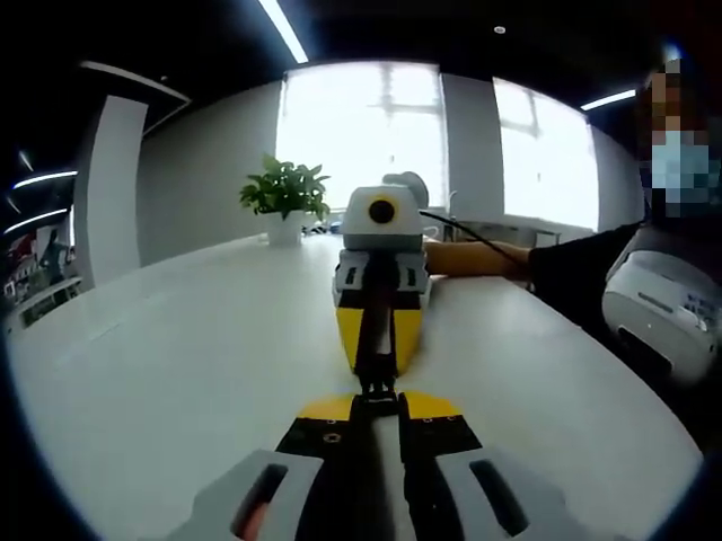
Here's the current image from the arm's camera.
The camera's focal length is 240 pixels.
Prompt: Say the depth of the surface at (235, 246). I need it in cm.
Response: 90.1cm.

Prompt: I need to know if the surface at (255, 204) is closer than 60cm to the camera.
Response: Nope.

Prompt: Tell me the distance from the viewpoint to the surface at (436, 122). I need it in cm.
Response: 205.7cm.

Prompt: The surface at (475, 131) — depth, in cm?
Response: 196.8cm.

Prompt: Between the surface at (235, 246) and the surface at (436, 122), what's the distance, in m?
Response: 2.319m.

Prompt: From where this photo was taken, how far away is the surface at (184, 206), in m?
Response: 2.128m.

